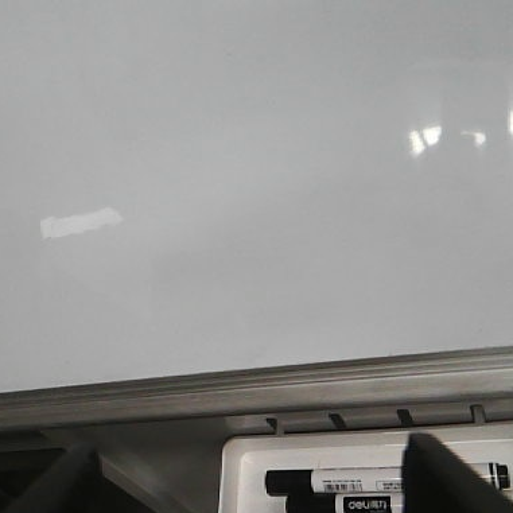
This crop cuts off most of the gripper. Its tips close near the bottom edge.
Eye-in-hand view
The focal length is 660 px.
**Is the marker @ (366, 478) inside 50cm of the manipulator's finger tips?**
Yes

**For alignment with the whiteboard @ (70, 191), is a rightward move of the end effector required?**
No

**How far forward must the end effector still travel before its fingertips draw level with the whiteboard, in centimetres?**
18.3

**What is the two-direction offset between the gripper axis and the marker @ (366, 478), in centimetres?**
right: 7.4 / down: 16.8

